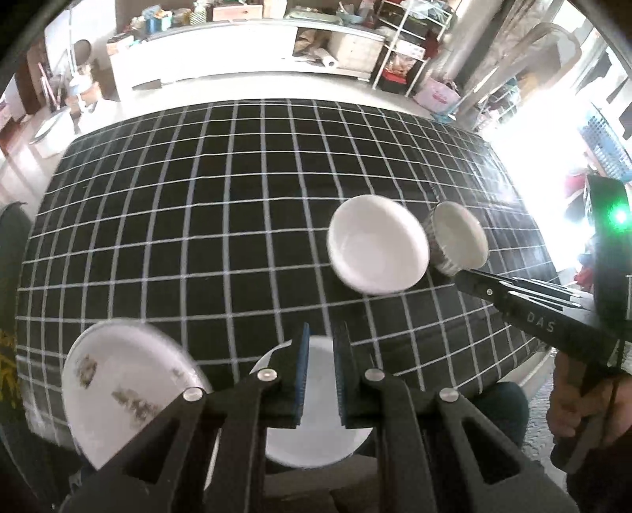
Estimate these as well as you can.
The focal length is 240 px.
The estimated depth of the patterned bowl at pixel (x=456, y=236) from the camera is 318 mm.
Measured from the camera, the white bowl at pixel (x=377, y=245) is 293 mm away.
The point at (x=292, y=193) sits 321 mm from the camera.
